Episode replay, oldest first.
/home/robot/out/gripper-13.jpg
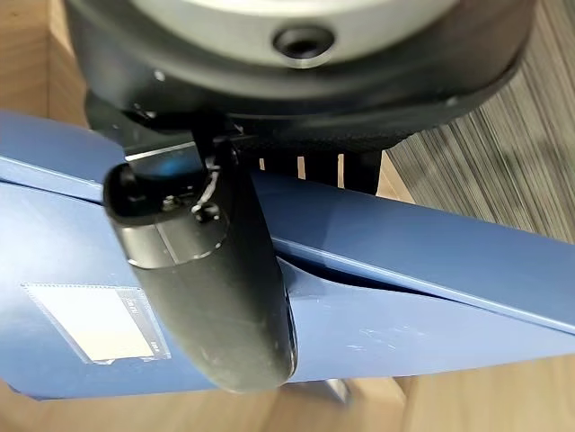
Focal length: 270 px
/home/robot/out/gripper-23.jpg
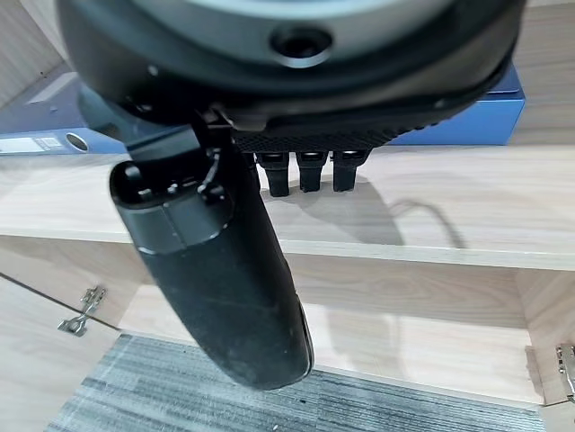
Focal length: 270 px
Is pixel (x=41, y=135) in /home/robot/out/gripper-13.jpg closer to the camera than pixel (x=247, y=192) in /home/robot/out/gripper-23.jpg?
nope

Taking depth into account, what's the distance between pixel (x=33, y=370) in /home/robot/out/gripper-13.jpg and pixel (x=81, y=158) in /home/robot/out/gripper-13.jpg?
6.7 inches

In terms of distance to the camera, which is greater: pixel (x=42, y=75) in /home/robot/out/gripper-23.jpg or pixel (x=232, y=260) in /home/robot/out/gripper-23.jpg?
pixel (x=42, y=75) in /home/robot/out/gripper-23.jpg

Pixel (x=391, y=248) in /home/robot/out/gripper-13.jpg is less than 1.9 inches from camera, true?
nope

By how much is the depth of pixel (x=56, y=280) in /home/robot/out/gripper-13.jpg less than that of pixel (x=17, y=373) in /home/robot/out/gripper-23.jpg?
13.2 inches

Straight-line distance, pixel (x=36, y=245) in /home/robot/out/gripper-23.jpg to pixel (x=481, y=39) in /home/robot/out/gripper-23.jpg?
23.6 inches

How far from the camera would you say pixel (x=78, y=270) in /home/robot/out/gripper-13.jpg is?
4.4 inches

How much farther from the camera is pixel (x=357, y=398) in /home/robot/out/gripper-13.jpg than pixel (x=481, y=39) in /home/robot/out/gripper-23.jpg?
20.3 inches

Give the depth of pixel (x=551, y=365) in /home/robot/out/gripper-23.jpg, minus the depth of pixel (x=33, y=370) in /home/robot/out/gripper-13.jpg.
6.8 inches

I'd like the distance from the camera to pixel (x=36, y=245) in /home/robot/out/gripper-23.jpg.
17.5 inches

